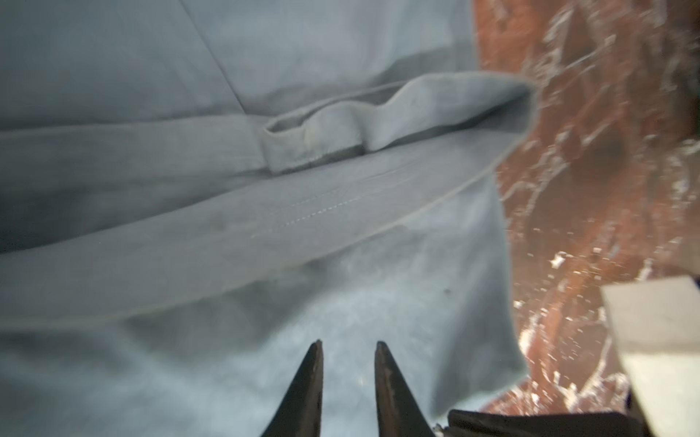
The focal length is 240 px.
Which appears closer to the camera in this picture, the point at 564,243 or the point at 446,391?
the point at 446,391

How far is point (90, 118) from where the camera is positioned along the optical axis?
3.58 inches

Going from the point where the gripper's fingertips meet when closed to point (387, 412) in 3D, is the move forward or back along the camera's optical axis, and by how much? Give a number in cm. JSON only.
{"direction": "back", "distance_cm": 3.0}

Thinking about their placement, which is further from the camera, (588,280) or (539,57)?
(588,280)

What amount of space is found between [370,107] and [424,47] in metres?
0.06

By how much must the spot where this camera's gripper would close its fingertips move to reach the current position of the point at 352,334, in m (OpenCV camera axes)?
(0.003, 0.007, 0.035)

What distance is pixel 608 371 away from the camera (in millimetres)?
241

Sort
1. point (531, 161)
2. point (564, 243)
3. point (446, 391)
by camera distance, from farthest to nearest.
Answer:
point (564, 243) > point (531, 161) > point (446, 391)

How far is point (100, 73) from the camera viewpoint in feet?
0.30

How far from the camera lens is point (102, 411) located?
9.5 centimetres

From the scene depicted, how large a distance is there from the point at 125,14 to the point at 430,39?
0.14 metres

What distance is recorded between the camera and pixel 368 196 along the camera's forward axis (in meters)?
0.10

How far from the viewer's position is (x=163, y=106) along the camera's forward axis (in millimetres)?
97

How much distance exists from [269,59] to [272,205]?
60mm

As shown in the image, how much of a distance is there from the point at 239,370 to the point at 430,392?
0.363 feet

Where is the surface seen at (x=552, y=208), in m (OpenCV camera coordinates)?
(0.159, -0.006, 0.191)

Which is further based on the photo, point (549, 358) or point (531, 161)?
point (549, 358)

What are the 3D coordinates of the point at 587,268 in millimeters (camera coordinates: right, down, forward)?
(207, 42, 213)

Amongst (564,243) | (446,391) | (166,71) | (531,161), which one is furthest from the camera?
(564,243)

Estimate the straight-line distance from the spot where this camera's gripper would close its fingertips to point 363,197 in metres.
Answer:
0.06

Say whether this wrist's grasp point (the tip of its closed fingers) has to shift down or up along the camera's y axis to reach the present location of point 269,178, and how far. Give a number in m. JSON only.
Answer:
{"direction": "up", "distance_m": 0.066}

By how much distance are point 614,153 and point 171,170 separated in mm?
319

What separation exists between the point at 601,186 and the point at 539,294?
104mm

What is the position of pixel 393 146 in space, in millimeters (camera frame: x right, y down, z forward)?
(21, -32, 117)

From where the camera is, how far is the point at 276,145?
0.10 metres

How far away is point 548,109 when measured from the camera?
0.18 m

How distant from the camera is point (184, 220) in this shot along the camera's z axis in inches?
3.73
